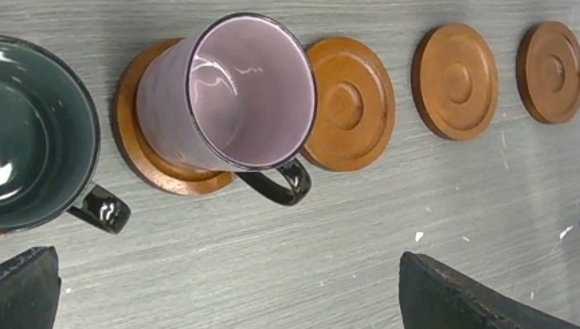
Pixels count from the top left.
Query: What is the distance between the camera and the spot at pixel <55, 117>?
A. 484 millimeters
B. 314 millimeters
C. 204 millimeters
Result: B. 314 millimeters
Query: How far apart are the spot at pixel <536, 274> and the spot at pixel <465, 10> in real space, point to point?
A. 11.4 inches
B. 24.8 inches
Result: A. 11.4 inches
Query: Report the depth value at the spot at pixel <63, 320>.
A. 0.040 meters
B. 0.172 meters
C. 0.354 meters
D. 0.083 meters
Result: C. 0.354 meters
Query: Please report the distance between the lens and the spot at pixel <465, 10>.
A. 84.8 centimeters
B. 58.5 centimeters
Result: B. 58.5 centimeters
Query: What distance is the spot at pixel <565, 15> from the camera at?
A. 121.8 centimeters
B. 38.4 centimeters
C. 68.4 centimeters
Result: C. 68.4 centimeters
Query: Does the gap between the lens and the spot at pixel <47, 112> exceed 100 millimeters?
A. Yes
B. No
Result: A. Yes
